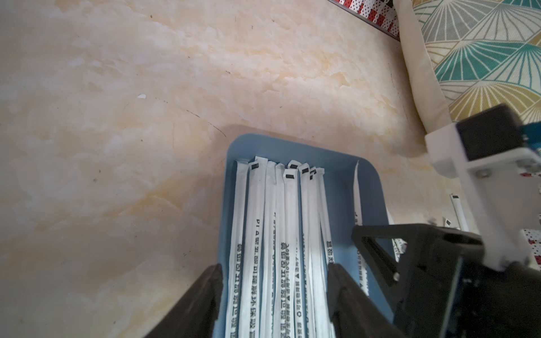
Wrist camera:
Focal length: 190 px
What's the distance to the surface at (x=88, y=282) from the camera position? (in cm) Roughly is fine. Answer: Its depth is about 13 centimeters.
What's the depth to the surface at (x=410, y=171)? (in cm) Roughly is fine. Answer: 33 centimeters, roughly.
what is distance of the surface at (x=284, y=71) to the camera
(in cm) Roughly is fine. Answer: Around 27 centimeters.
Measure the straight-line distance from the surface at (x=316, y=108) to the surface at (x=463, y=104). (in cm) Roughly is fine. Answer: About 21 centimeters, straight-line.
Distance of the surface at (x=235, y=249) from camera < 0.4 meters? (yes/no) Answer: yes
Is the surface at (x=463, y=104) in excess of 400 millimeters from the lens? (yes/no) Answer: no
